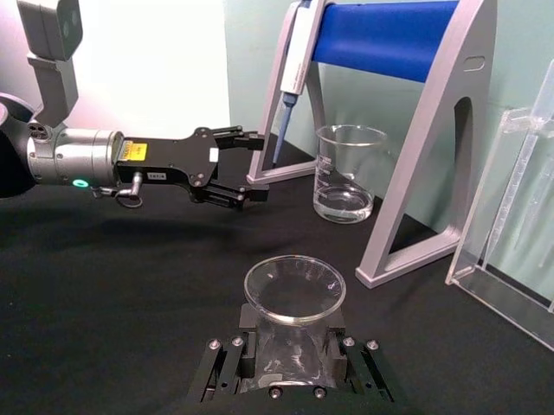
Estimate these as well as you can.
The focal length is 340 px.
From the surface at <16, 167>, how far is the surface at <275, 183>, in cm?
Around 36.2 cm, point to point.
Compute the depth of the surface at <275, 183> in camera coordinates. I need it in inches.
The surface at <275, 183> sits about 23.0 in away.
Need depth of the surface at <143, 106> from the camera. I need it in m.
Around 0.988 m.
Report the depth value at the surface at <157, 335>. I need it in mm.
Roughly 304 mm.
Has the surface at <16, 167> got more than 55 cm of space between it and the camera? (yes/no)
no
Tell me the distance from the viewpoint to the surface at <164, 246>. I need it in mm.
The depth is 421 mm.
